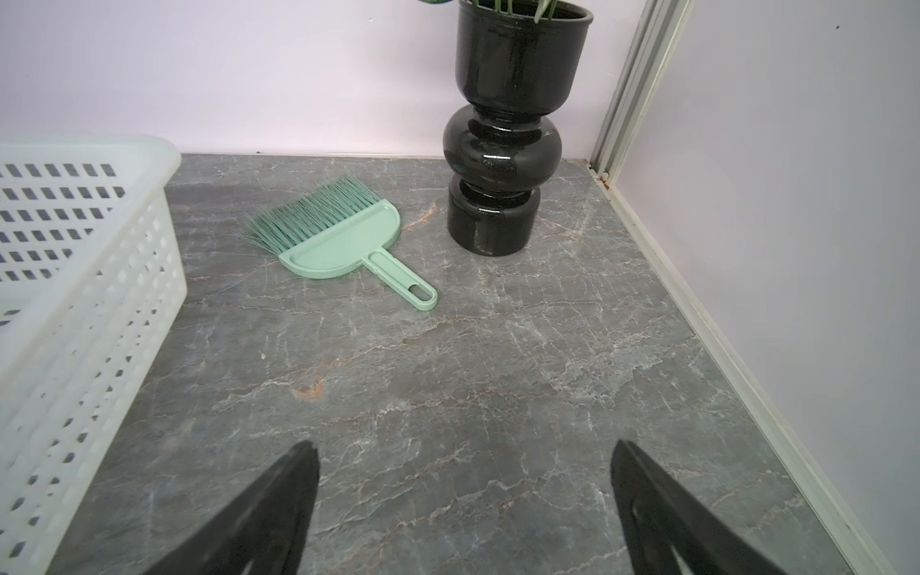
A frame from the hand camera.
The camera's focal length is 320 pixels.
<question>Gripper-to-black vase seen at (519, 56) alignment offset, please.
A: right by 3 cm, then down by 11 cm
B: left by 3 cm, then down by 11 cm
C: left by 3 cm, then up by 11 cm
D: right by 3 cm, then up by 11 cm</question>
<answer>D</answer>
<question>Gripper-to-white perforated basket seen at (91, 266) alignment offset, please.
A: right by 17 cm, then up by 3 cm
B: left by 17 cm, then up by 3 cm
C: left by 17 cm, then down by 3 cm
D: right by 17 cm, then down by 3 cm</question>
<answer>B</answer>
<question>By how much should the gripper move forward to bring its tips level with the mint brush?
A: 51 cm
B: 23 cm</question>
<answer>B</answer>
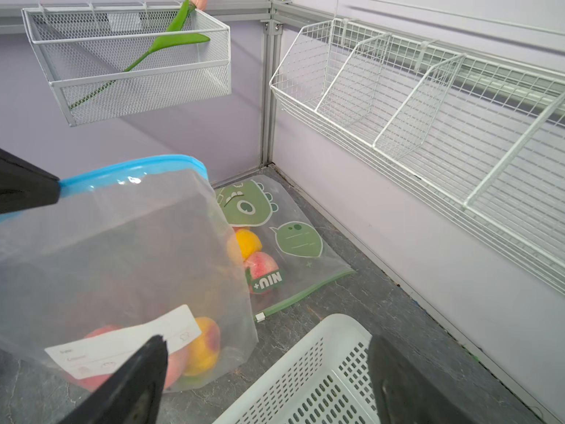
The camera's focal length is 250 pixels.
<question>Gripper-to-white perforated basket seen at (311, 397) alignment offset, please.
A: right by 7 cm, then up by 32 cm
B: left by 7 cm, then down by 32 cm
C: left by 7 cm, then up by 32 cm
D: right by 7 cm, then down by 32 cm</question>
<answer>D</answer>
<question>By how much should the gripper move forward to bring its tips level with the white perforated basket seen at (311, 397)?
A: 28 cm
B: 9 cm
C: 5 cm
D: 16 cm</question>
<answer>D</answer>
